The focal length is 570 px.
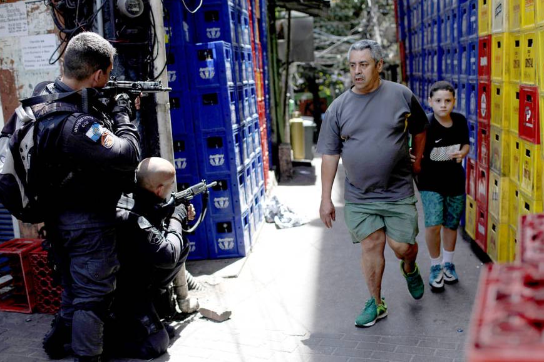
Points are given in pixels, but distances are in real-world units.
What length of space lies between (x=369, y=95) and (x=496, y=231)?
2027 mm

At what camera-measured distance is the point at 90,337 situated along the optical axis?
3.67 meters

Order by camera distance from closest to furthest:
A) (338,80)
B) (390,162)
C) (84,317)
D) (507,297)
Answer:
(507,297), (84,317), (390,162), (338,80)

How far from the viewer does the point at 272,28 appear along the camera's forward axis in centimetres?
1244

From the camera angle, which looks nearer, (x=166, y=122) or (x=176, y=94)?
(x=166, y=122)

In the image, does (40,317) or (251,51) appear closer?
(40,317)

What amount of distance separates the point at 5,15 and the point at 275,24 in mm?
8069

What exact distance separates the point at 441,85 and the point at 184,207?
8.35 ft

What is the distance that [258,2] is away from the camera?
10722 millimetres

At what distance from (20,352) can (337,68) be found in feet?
65.8

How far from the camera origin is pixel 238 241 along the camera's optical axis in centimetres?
659

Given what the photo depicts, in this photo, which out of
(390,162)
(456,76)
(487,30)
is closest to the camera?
(390,162)

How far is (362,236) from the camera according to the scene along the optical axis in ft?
15.1

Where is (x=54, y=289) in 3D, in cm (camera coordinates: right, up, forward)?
(-195, -98, 510)

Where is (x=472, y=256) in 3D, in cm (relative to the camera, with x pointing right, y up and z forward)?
(221, -83, 625)

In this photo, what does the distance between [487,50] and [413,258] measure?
236cm

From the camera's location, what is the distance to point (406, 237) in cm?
458

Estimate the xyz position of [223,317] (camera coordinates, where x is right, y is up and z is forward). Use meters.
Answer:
(-0.42, -1.18, 4.90)

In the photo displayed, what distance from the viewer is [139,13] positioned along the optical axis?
4543 millimetres

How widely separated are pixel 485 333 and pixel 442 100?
13.5 ft

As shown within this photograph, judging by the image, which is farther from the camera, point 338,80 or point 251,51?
point 338,80

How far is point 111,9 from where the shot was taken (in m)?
4.50

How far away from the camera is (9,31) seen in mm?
5341
